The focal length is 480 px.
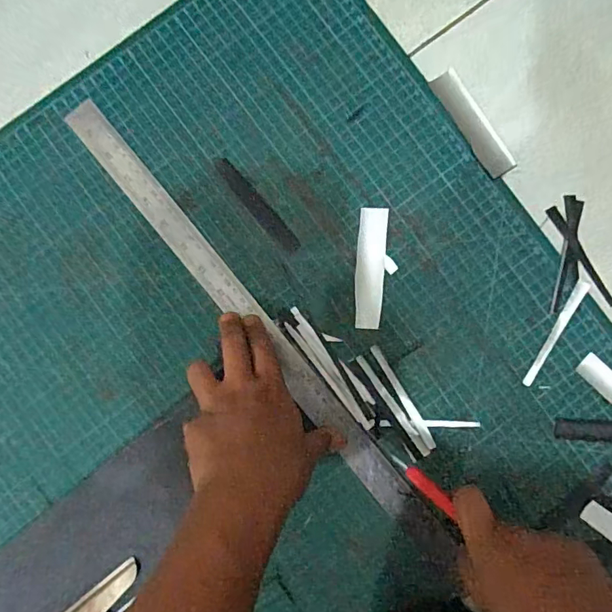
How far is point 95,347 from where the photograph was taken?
1.327 feet

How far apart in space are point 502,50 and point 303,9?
0.18 metres

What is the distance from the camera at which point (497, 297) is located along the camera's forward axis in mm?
405

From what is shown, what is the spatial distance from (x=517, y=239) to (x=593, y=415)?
162mm

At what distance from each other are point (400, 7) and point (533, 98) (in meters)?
0.14

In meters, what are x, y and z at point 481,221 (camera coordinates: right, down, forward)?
(0.149, -0.072, 0.405)

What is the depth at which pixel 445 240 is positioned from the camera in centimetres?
40.7

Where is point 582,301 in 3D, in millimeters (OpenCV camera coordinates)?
(234, -4, 403)

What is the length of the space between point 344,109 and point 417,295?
0.566 feet

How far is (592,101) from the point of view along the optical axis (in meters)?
0.41

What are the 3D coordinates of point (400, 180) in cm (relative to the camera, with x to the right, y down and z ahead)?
(8.0, -10.7, 40.7)

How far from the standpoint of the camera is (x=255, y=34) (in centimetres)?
40.9

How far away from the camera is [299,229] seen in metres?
0.41

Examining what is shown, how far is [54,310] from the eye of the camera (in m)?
0.40

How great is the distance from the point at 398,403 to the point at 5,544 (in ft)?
1.16

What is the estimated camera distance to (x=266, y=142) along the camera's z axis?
40.8cm

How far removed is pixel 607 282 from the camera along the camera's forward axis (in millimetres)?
406

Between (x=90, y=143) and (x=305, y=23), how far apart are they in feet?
0.69
